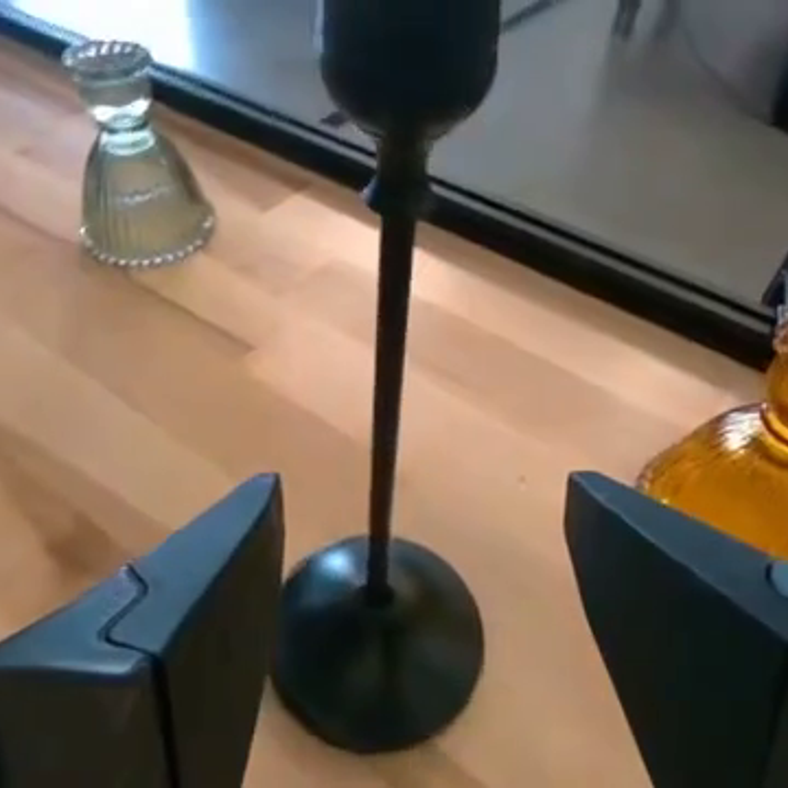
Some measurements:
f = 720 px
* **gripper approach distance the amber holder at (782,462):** 11cm
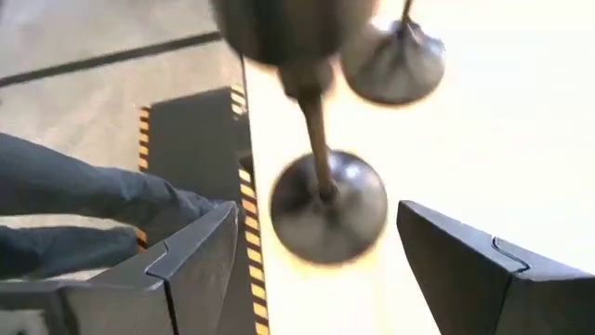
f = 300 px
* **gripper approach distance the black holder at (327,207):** 4cm
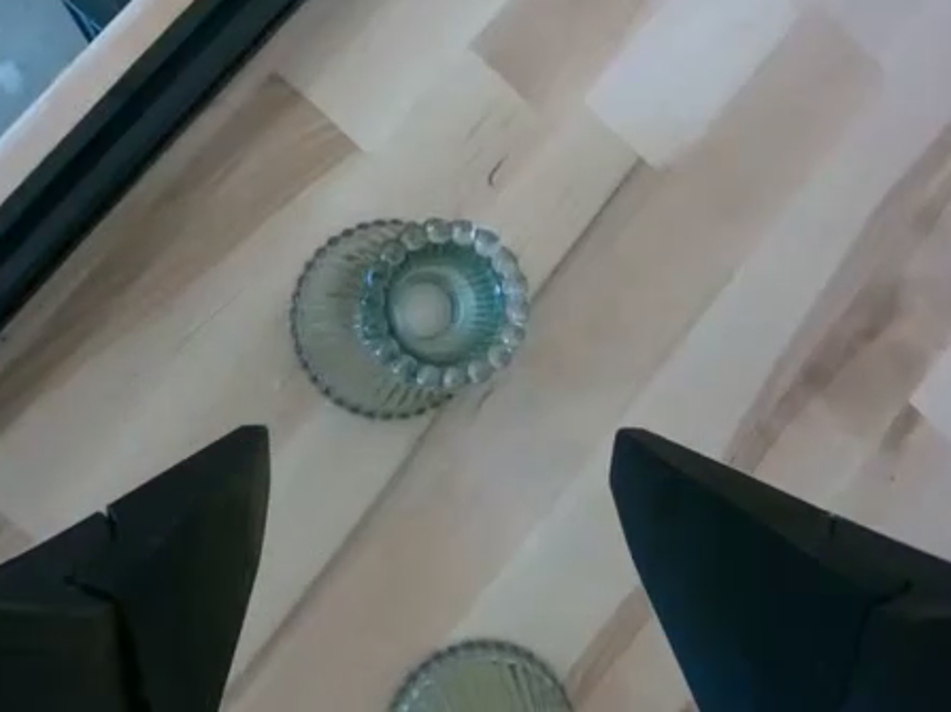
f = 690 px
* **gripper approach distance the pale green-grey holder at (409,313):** 5cm
